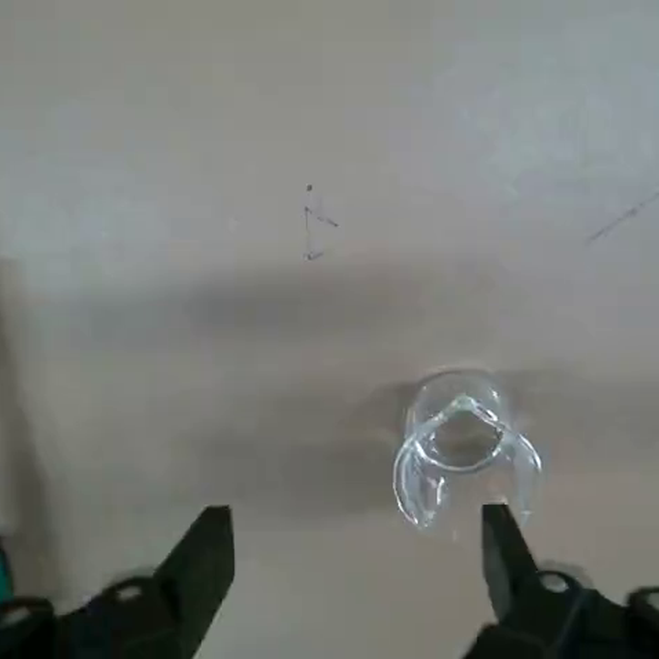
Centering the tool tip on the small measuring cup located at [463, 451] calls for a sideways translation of 4.1 cm right.
